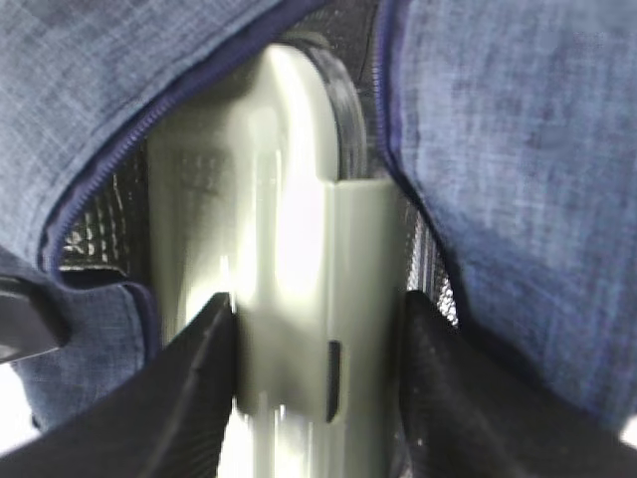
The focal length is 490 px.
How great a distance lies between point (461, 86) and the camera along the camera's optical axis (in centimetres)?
8.1

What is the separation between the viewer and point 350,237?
92 millimetres

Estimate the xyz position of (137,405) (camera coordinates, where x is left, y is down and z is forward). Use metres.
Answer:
(0.027, 0.027, 0.072)

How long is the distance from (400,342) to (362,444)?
0.073ft

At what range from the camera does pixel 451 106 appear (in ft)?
0.27

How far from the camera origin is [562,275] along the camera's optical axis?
77mm

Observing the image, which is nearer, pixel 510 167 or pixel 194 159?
pixel 510 167

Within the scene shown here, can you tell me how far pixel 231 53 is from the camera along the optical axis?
0.10 meters

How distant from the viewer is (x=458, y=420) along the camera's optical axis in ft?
0.24

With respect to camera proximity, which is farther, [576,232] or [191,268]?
[191,268]

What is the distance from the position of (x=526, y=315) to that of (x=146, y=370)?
0.07m

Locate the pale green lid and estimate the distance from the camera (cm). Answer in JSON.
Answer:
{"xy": [290, 300], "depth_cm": 9.7}

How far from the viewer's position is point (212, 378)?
0.09m

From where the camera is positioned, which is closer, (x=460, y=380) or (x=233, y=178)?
(x=460, y=380)

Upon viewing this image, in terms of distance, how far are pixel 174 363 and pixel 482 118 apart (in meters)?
0.07

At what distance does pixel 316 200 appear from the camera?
91 millimetres

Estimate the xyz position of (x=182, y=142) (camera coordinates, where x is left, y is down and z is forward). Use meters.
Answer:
(0.036, -0.020, 0.126)
